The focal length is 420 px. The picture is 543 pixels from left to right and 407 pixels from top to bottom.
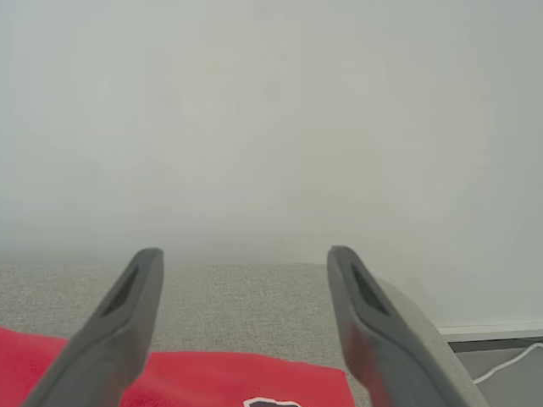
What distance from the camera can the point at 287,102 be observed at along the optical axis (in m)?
0.408

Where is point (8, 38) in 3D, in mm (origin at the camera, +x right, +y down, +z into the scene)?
(-205, -129, 318)

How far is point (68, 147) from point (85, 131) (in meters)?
0.025

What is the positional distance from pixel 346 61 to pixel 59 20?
0.247 metres

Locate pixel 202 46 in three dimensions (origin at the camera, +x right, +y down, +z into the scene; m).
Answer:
(-0.059, -0.134, 0.357)

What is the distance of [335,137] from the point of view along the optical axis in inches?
17.66

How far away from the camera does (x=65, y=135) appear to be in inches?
14.85

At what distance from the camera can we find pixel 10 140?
1.203 ft

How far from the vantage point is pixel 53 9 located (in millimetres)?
314

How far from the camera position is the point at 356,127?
0.445 meters

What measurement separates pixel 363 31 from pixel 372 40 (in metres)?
0.013

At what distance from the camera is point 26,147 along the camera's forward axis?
1.227 feet

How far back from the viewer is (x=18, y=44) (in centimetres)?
32.2

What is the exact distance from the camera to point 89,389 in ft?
0.218

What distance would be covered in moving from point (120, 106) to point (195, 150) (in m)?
0.083

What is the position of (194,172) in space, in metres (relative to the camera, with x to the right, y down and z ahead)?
(-0.081, -0.033, 0.438)
